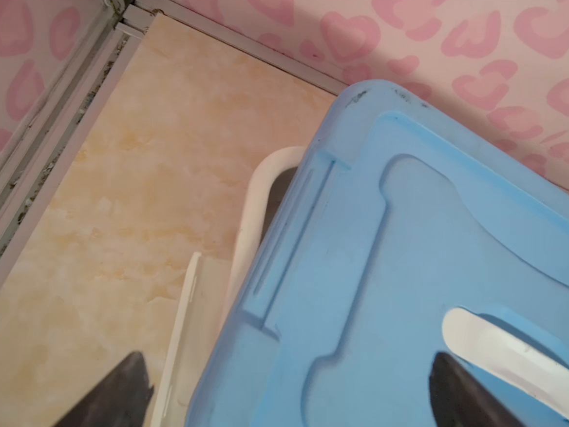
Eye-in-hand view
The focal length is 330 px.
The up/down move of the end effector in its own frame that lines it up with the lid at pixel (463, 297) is 6.1 cm down.
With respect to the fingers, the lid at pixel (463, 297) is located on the right.
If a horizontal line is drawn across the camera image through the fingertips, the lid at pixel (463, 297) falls above it.
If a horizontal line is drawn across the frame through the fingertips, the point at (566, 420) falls below it.
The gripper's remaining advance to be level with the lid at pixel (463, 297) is 8.8 cm.
